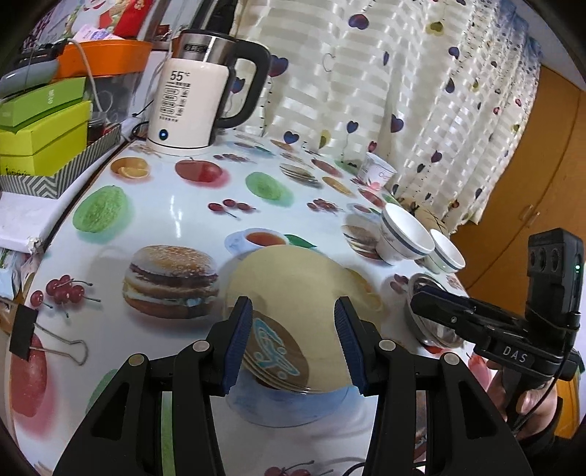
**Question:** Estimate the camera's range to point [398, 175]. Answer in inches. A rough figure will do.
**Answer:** 27 inches

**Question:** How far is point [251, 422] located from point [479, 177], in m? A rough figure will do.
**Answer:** 1.24 meters

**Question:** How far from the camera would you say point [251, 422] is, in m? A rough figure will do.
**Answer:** 0.13 meters

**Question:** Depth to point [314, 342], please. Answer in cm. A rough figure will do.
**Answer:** 18 centimeters

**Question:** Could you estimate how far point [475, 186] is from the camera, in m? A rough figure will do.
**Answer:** 0.80 meters

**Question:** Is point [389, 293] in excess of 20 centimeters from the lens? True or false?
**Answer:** True

